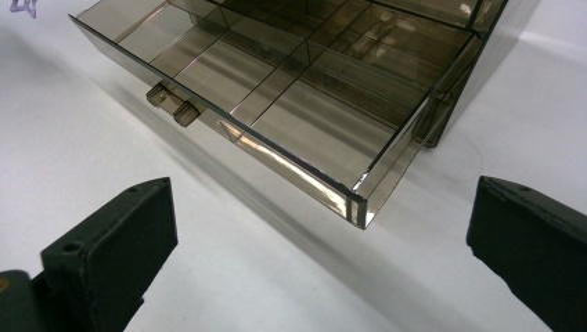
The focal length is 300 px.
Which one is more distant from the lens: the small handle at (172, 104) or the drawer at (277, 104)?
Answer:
The drawer.
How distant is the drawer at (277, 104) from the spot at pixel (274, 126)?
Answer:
20mm.
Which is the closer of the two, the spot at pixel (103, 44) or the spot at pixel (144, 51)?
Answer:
The spot at pixel (103, 44).
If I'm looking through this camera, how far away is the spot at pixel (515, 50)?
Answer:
218mm.
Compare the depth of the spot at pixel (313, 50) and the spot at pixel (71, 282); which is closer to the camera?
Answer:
The spot at pixel (71, 282).
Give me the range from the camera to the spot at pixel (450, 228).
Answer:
149mm.
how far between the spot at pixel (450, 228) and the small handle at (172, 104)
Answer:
155mm.
